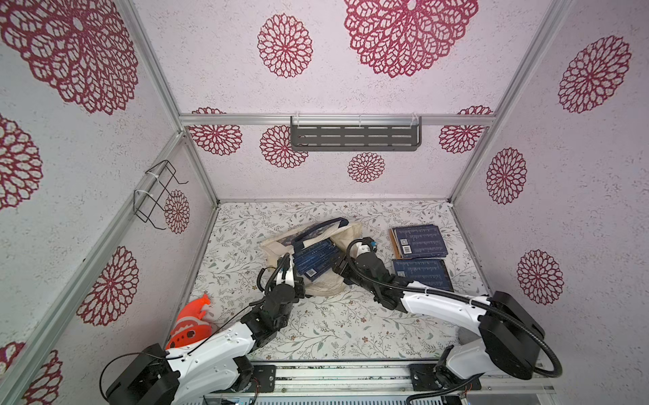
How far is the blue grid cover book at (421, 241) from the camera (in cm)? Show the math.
Real size ≈ 18.9 cm
Edges: (398, 242), (444, 240)
Apparent size = sqrt((444 - 398)^2 + (242 - 240)^2) = 46 px
Focal length ≈ 250 px
Depth = focal length * real size / apparent size = 250 * 18.9 / 46 = 102.7 cm
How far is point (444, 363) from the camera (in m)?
0.648
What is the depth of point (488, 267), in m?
1.038
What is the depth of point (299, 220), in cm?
115.9
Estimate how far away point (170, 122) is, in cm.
92.4
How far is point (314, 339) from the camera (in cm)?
83.5
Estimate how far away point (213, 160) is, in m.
1.101
